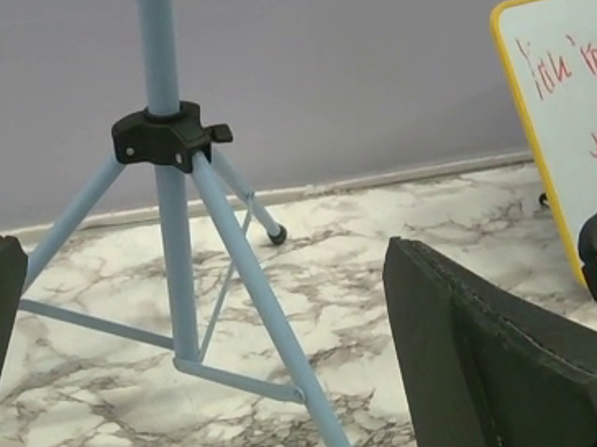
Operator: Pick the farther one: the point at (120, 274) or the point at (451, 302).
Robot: The point at (120, 274), I'd say.
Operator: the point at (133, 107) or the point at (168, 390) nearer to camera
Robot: Closer: the point at (168, 390)
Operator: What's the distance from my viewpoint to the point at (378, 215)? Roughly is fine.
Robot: 29 in or so.
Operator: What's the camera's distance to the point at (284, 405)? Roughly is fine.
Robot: Somewhere near 21 in.
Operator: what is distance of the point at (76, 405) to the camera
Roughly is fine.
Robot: Its depth is about 20 in.
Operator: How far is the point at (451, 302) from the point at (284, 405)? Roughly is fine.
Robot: About 17 in, straight-line.
